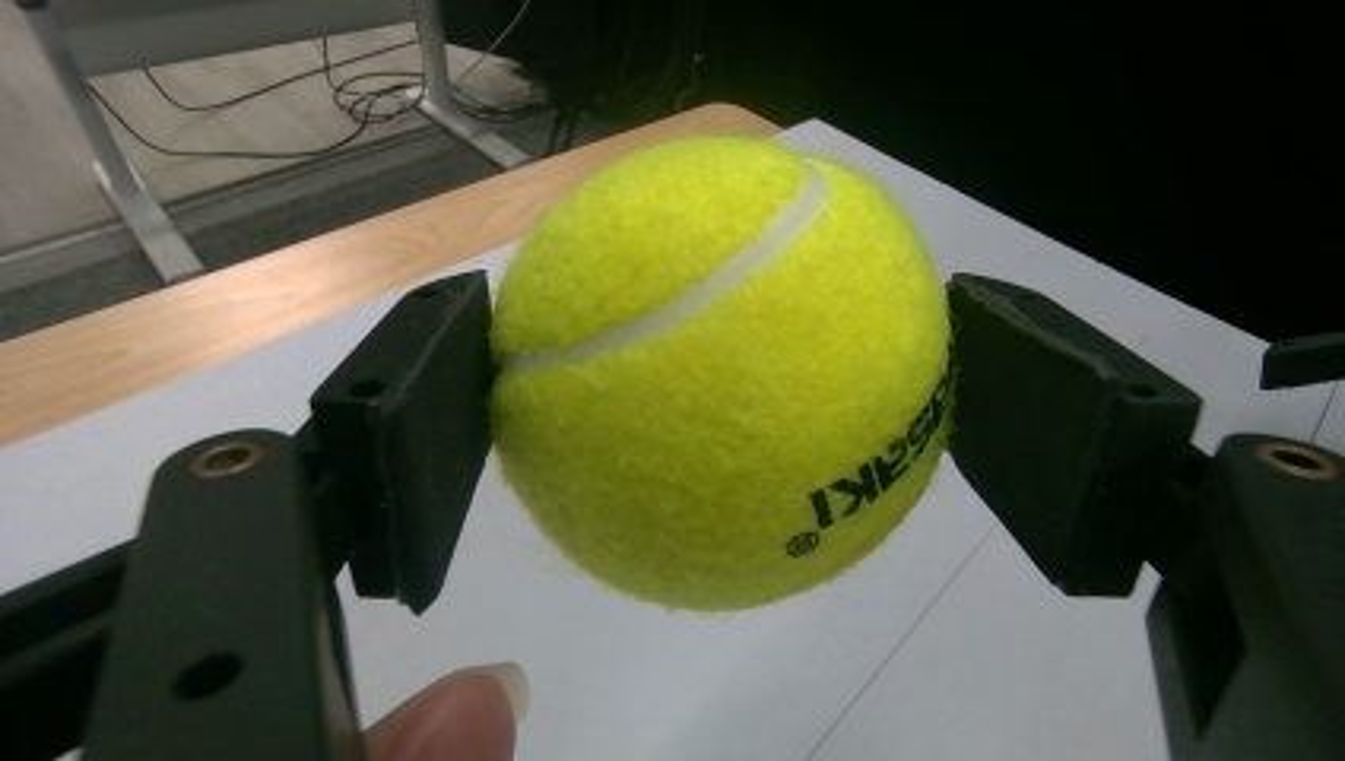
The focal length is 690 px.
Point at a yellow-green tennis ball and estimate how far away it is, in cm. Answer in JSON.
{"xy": [721, 397], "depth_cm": 6.7}
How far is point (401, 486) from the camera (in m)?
0.073
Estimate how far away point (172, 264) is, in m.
1.334
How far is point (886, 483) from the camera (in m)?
0.074
